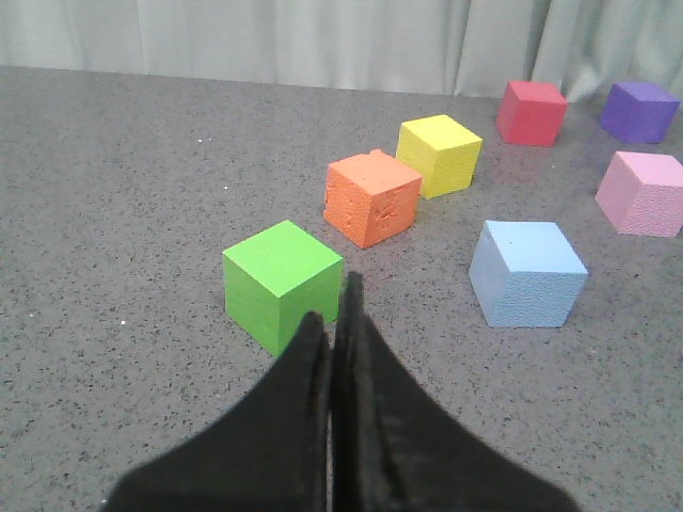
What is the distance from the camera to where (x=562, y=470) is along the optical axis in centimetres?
32.1

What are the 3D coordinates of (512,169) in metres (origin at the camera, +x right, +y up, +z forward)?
(0.199, 0.074, 0.614)

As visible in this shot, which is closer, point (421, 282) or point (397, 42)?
point (421, 282)

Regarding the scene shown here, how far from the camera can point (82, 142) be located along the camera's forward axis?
57.9 centimetres

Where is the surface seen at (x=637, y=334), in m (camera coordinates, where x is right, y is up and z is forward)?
(0.233, -0.081, 0.417)

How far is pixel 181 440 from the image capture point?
1.036 ft

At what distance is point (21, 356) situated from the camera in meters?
0.35

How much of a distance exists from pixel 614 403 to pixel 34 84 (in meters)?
0.73

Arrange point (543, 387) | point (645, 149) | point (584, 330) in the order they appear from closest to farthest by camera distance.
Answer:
point (543, 387), point (584, 330), point (645, 149)

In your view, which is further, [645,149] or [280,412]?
[645,149]

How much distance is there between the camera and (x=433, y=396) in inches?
13.99

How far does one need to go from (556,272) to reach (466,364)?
9.2cm

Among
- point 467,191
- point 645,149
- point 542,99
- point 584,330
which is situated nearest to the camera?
point 584,330

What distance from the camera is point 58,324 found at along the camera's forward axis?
14.85 inches

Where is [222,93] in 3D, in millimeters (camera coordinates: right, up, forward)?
(-163, 189, 714)

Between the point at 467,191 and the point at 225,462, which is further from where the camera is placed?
the point at 467,191

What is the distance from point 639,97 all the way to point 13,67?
830 mm

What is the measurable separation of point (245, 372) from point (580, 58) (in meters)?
0.67

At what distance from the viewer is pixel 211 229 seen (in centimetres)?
47.7

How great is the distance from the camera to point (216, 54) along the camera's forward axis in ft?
2.40

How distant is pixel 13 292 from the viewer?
0.40m

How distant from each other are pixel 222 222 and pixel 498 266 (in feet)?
0.82

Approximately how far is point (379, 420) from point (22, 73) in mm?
808
